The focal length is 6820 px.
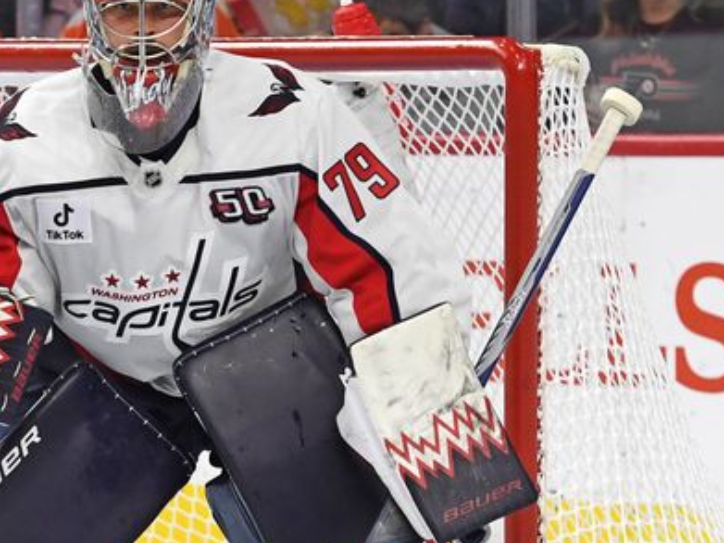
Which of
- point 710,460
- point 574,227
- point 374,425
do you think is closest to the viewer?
point 374,425

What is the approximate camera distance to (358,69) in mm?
10576

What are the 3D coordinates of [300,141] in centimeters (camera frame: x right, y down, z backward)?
(-8, -17, -900)

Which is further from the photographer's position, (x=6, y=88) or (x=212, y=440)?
(x=6, y=88)

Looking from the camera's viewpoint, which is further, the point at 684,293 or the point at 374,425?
the point at 684,293

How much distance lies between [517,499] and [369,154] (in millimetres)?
509

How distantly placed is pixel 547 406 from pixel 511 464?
1.70 m

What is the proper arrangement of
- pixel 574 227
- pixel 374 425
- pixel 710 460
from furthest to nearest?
pixel 710 460 > pixel 574 227 > pixel 374 425

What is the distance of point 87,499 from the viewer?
30.4 ft

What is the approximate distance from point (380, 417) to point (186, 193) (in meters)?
0.42

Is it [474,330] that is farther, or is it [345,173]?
[474,330]

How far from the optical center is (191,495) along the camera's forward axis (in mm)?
13109

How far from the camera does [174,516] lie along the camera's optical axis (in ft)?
42.4

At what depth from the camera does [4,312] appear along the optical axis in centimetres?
881

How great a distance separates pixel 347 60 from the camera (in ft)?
34.7

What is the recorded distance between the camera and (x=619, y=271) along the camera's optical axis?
10869 mm

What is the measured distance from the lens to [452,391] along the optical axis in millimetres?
8869

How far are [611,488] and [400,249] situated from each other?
2190mm

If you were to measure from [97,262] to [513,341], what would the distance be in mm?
1028

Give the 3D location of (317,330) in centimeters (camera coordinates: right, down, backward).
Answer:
(-6, 8, -916)

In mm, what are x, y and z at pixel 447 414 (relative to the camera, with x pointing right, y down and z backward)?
(111, 185, -8861)

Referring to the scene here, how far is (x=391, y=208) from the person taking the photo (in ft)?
29.5

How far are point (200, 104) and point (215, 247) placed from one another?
7.6 inches
